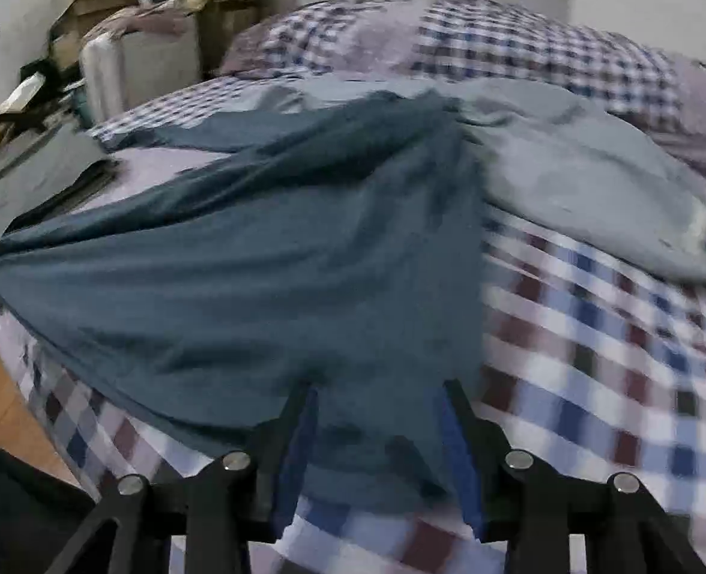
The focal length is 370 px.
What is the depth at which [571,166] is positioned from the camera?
1.426ft

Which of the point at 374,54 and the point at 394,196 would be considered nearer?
the point at 394,196

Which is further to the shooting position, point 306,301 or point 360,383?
point 306,301

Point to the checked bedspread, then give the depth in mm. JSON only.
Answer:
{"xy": [625, 419], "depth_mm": 176}

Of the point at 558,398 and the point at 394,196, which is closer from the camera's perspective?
the point at 558,398

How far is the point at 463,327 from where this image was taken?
0.23 metres

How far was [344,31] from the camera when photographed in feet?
2.69

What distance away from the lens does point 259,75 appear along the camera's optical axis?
89.5cm

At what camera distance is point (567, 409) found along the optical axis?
0.612ft

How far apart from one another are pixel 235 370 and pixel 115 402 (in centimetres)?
9.7

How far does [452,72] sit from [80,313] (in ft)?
2.85

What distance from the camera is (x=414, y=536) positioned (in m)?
0.14

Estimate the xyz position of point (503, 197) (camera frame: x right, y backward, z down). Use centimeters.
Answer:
(16.2, -37.0, -9.9)

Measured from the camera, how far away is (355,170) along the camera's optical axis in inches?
14.95

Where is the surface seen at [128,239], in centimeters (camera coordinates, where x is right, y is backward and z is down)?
(-21.9, -30.9, -4.7)

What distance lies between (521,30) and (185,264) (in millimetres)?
909

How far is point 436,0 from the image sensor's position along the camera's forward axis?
0.78m

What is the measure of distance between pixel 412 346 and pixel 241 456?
159mm
